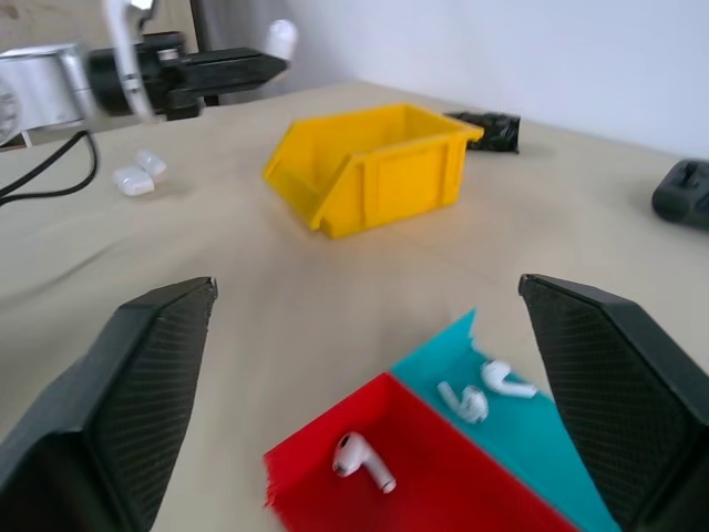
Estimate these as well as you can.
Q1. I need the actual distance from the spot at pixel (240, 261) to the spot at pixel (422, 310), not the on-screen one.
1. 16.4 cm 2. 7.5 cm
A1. 1

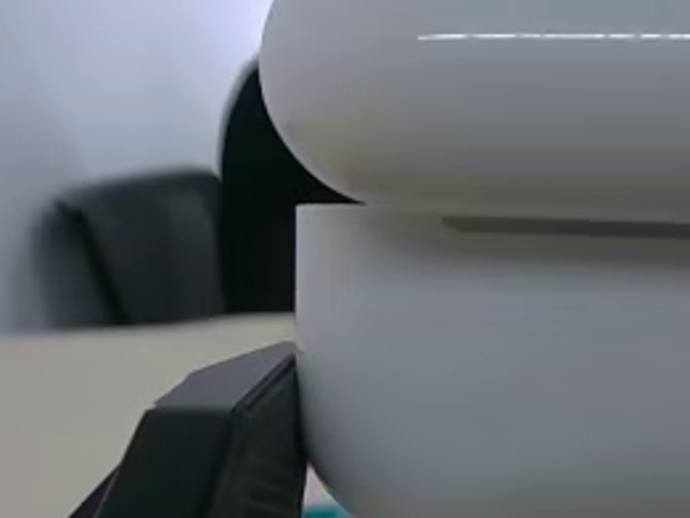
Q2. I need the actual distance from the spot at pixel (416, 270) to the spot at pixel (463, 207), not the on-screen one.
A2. 0.8 cm.

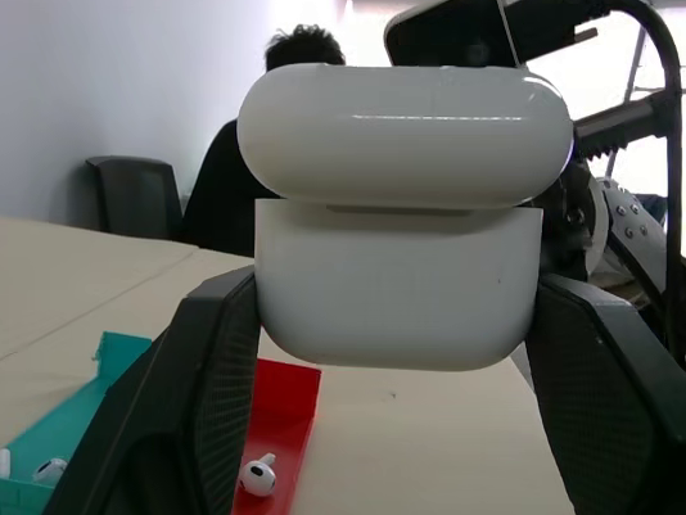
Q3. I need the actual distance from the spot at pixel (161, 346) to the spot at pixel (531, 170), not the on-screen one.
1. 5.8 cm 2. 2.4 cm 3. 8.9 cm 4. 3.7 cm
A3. 1

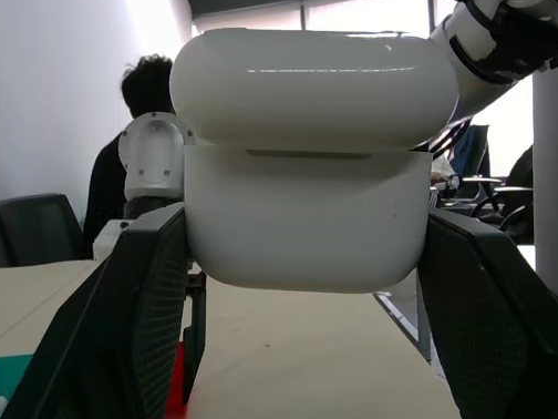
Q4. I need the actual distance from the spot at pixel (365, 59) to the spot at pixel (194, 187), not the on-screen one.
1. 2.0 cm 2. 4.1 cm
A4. 2

